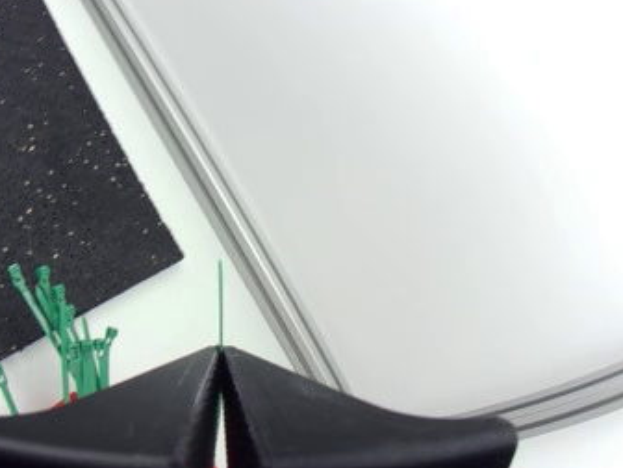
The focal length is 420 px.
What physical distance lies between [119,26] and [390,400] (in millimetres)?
646

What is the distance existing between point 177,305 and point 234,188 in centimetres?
17.9

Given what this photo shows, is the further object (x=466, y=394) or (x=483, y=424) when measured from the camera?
(x=466, y=394)

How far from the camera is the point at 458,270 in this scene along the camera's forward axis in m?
0.467

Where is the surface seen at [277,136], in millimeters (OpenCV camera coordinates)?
(-40, -120, 509)

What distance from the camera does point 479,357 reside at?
0.486 meters

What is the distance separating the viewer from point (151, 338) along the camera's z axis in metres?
0.392

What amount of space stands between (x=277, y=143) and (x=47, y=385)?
37.3 cm

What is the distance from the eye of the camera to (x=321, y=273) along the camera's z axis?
1.785ft

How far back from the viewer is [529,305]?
441 millimetres

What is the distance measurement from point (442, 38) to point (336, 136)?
0.167 meters

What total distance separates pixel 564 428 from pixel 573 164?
0.302m

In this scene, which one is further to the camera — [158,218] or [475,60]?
[158,218]

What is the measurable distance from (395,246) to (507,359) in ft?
0.666

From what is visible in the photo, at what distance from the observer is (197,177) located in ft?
1.726

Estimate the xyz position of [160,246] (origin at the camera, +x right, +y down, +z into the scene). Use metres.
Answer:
(-0.161, 0.013, 0.432)

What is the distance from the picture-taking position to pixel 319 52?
17.80 inches

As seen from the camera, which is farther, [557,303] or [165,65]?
[165,65]

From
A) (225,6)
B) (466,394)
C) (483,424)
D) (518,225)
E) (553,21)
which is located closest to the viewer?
(483,424)

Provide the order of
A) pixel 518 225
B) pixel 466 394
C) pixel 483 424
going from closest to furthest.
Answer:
pixel 483 424, pixel 518 225, pixel 466 394

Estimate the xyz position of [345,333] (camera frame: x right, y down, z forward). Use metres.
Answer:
(0.049, 0.132, 0.557)

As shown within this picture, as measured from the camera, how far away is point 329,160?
492mm

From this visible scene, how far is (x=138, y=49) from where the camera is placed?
1.648ft
